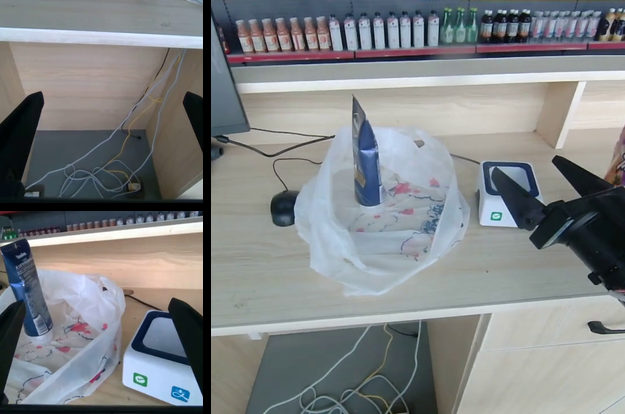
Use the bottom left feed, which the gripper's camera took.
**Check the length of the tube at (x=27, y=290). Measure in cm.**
16.7 cm

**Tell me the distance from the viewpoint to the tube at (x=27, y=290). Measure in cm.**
30.6 cm

